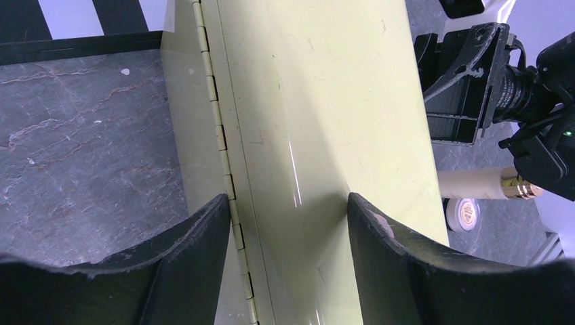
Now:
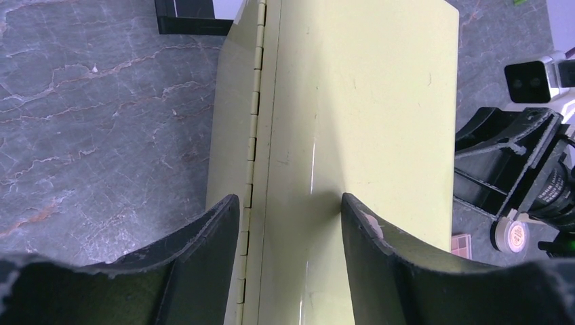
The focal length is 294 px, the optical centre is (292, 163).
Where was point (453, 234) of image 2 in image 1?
hidden
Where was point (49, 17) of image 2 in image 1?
out of view
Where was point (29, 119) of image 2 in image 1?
out of view
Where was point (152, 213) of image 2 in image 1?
hidden
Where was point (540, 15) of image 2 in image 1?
out of view
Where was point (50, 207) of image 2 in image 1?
out of view
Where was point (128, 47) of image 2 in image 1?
out of view
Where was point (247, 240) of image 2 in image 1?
moved
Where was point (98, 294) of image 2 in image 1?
on the gripper
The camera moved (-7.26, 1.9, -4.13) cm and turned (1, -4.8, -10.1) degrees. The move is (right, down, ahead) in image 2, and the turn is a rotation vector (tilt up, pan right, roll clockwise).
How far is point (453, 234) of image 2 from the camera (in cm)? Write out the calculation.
Match in image 1: hidden, so can't triangulate
Depth: about 46.2 cm
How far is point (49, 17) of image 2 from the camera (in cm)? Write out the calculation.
Match in image 1: out of view, so can't triangulate
Depth: about 26.2 cm
